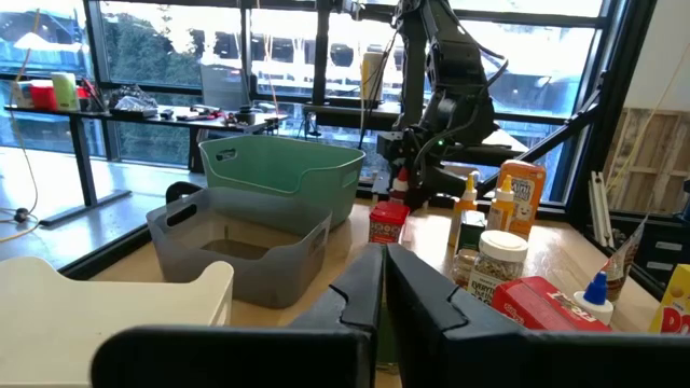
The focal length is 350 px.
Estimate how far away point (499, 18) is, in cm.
291.4
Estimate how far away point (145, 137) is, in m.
3.735
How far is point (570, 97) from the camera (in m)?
3.058
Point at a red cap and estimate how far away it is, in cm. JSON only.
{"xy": [389, 213], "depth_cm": 46.4}
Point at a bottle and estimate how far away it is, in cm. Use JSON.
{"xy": [501, 203], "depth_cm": 56.2}
